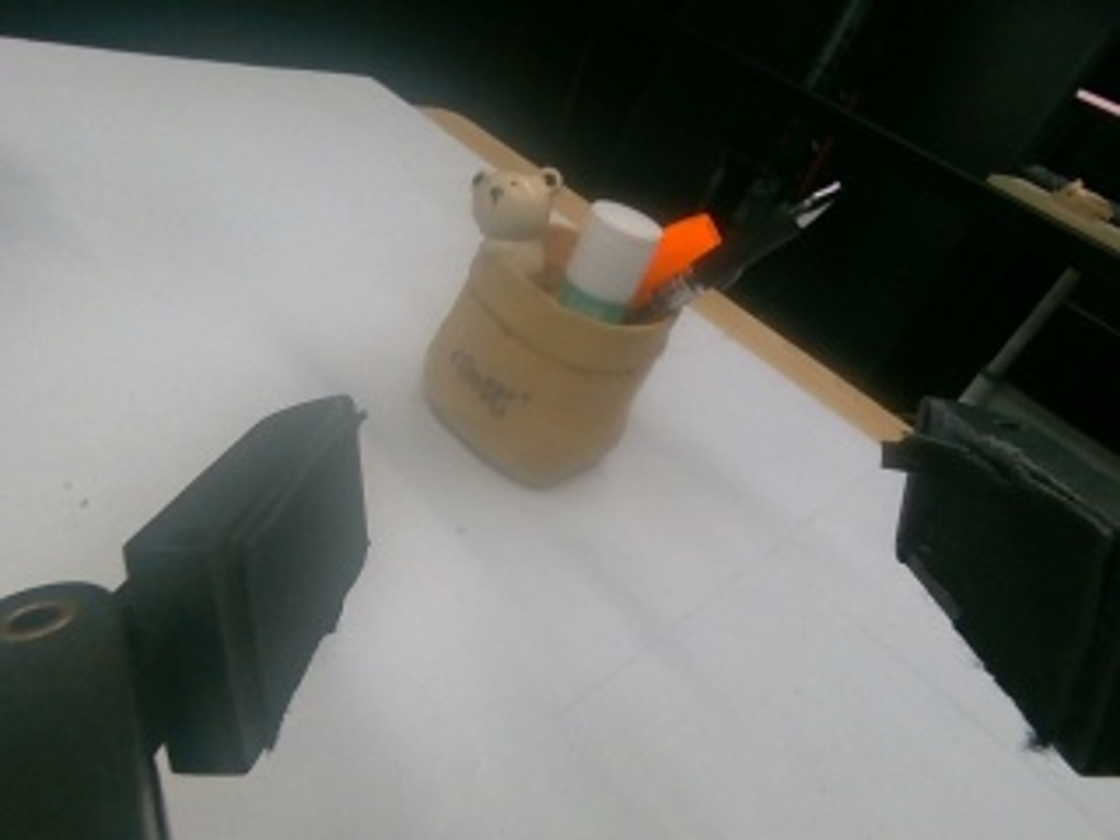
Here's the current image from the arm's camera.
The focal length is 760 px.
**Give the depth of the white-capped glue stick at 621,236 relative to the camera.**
24.5 cm.

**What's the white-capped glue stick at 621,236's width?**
2.4 cm.

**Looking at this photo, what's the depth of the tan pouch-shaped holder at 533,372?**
26.6 cm.

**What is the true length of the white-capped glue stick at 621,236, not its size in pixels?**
3.7 cm.

